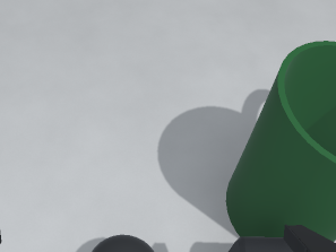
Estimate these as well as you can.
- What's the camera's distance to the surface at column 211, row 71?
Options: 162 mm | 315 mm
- 315 mm
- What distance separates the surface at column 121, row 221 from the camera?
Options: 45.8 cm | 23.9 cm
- 23.9 cm
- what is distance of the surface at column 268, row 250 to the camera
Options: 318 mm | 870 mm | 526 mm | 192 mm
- 192 mm
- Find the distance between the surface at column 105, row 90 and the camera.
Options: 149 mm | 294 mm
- 294 mm
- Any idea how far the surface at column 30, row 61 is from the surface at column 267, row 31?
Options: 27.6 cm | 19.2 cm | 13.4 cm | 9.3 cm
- 19.2 cm
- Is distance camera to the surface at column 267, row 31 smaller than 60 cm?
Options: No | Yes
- Yes
